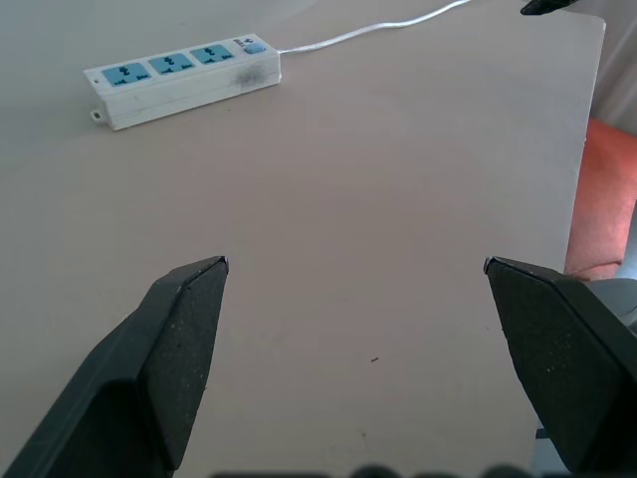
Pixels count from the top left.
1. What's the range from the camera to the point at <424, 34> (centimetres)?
Its depth is about 52.9 cm.
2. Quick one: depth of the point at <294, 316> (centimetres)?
About 24.2 cm from the camera.
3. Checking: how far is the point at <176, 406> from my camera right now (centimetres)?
The depth is 6.9 cm.
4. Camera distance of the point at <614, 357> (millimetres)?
Maybe 61 mm.
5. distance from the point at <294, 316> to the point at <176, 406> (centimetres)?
approx 17.5 cm
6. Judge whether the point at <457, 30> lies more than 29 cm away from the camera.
yep
